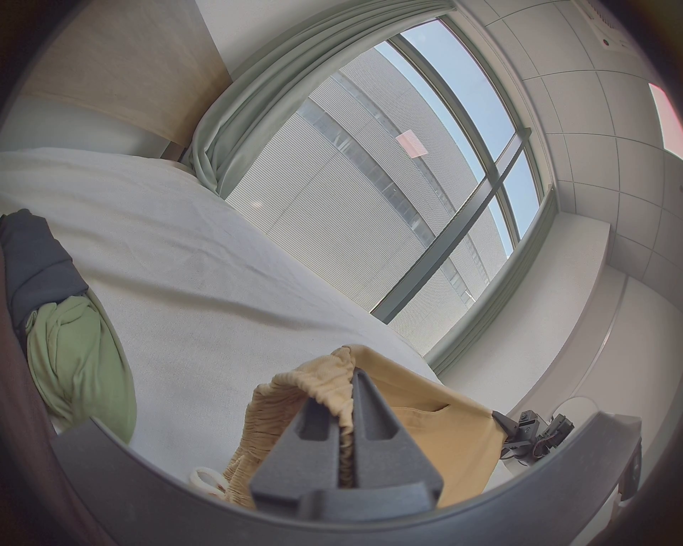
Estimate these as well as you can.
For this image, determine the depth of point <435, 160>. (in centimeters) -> About 111.2 cm
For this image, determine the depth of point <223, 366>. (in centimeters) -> About 19.9 cm
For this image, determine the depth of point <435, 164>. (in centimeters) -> About 112.3 cm
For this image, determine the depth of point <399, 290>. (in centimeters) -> About 135.0 cm
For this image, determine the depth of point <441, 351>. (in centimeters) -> About 148.9 cm
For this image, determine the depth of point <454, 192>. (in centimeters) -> About 125.3 cm
